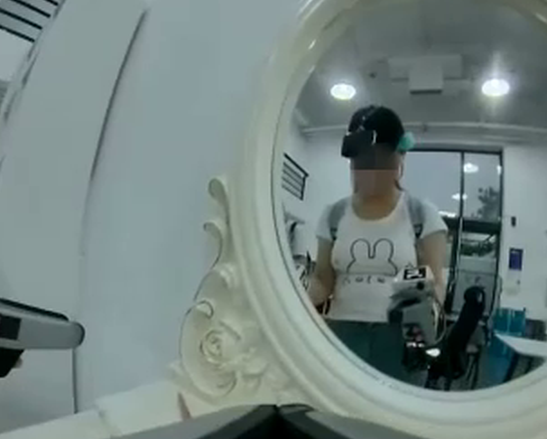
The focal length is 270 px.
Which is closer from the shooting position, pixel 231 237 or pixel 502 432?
pixel 502 432

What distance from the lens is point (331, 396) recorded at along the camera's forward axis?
0.788ft

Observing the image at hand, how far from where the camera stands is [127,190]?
1.988ft

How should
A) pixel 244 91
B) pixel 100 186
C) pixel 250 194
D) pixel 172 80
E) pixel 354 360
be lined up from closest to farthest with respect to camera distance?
pixel 354 360
pixel 250 194
pixel 244 91
pixel 172 80
pixel 100 186

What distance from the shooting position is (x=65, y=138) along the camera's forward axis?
25.53 inches

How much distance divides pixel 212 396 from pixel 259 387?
0.080 meters

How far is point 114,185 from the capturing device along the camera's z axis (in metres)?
0.647

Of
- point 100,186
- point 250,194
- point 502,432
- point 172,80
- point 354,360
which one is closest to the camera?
point 502,432

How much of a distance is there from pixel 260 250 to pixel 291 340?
11.2 cm

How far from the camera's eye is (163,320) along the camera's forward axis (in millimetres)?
460

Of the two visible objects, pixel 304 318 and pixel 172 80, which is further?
pixel 172 80

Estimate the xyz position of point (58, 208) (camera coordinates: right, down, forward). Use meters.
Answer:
(-0.581, -0.049, 0.636)

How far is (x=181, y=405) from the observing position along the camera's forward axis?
30.8 cm

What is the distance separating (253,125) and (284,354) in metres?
0.304

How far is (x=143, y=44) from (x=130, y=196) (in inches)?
20.51

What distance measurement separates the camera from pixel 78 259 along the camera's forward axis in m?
0.682

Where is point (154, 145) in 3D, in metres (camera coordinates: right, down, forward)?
(-0.261, -0.169, 0.579)

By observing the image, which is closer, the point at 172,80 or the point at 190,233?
the point at 190,233

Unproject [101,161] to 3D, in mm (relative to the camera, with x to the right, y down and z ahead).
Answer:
(-489, -179, 717)

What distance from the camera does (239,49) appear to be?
1.630ft

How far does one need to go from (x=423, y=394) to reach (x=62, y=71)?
1.036m

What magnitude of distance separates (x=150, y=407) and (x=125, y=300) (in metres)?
0.303

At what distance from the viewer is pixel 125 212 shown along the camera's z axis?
59.4 cm
